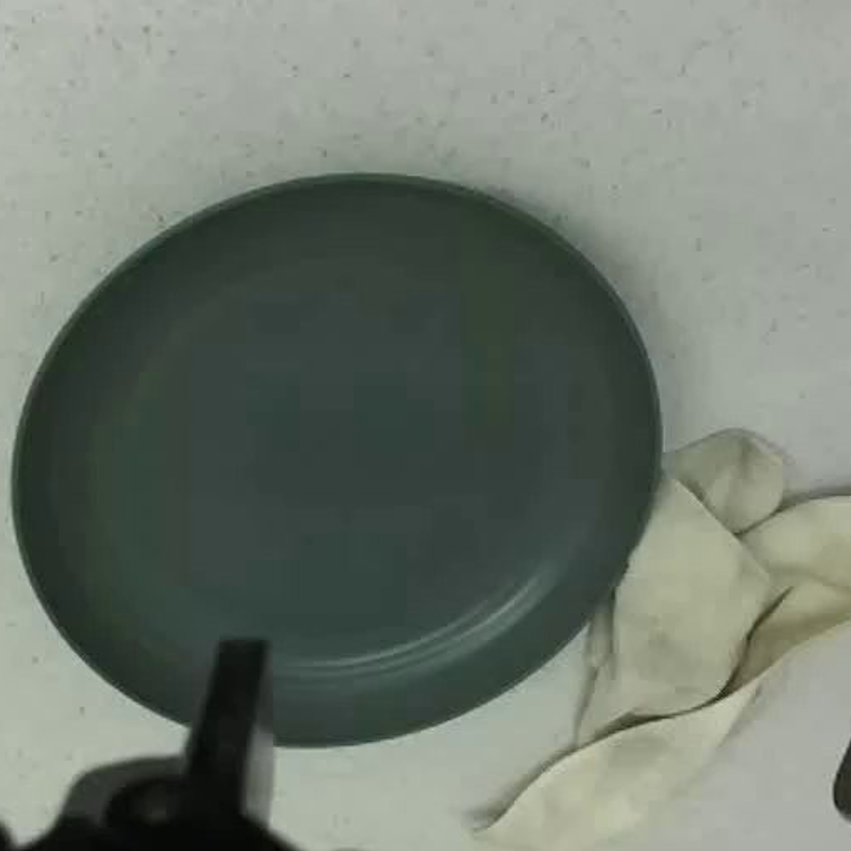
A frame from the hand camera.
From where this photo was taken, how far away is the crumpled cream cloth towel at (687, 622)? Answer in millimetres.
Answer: Approx. 515 millimetres
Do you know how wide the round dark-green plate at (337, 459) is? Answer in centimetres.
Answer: Approx. 25.3 centimetres
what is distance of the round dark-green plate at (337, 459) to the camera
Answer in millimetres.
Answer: Approx. 498 millimetres
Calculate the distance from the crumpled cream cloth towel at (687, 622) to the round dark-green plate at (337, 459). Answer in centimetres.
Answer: Approx. 16.2 centimetres
